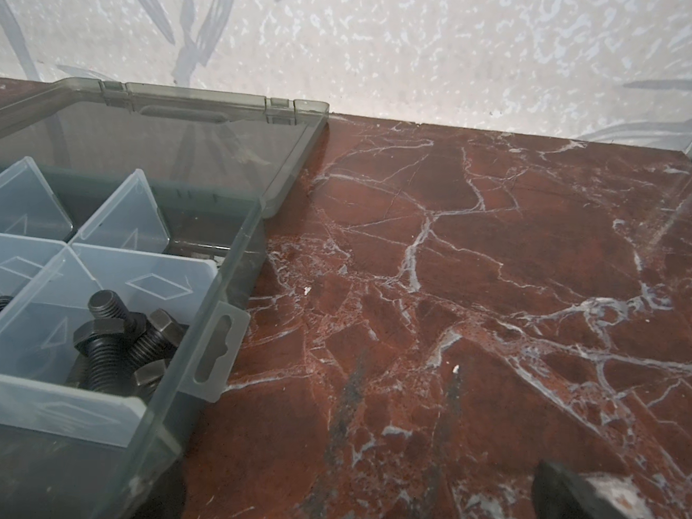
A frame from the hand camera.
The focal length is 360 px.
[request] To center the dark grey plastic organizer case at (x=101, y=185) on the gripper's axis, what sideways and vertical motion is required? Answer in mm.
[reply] 157 millimeters to the left / 32 millimeters up.
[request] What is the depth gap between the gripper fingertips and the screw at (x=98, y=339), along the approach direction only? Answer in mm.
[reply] 77 millimeters.
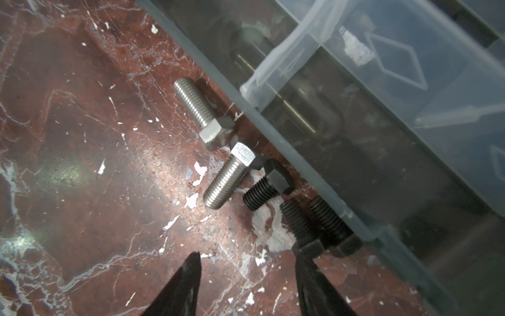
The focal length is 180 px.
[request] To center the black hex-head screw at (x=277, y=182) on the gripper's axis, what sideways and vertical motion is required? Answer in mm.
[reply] 20 millimeters to the right / 28 millimeters up.
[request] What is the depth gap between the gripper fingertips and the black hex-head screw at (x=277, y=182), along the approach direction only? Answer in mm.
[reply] 27 millimeters.
